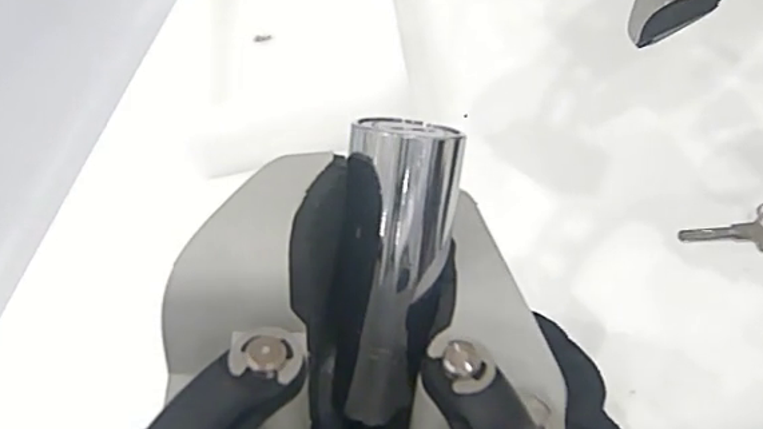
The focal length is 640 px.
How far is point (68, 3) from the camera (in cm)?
191.9
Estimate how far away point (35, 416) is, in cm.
38.5
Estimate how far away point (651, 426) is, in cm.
29.4
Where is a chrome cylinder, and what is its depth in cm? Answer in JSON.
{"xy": [410, 165], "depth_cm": 9.8}
